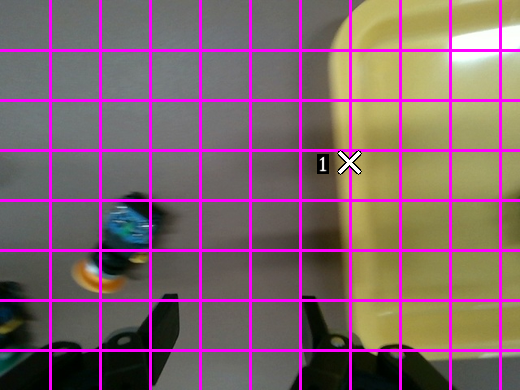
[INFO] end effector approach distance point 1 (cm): 5.3
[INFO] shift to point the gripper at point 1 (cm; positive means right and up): +6.9, +7.6
